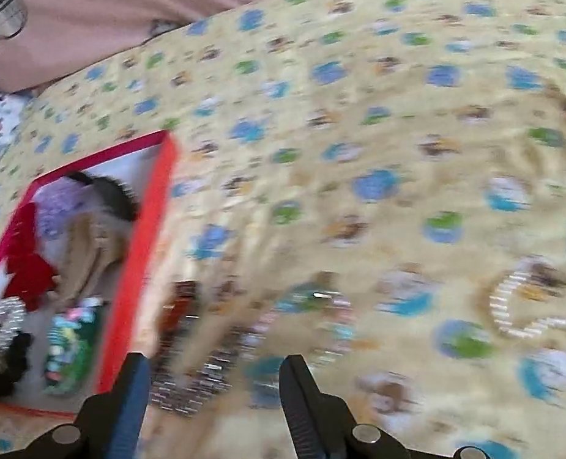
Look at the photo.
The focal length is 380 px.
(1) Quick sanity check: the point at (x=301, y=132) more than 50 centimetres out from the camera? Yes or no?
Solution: no
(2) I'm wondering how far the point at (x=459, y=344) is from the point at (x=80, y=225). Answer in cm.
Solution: 31.1 centimetres
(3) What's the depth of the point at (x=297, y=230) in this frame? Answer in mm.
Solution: 259 millimetres
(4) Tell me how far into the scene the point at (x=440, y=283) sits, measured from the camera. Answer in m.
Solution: 0.187 metres
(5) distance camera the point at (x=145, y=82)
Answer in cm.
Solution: 45.6 centimetres
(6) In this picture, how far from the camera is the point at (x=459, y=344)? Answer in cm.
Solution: 15.9 centimetres
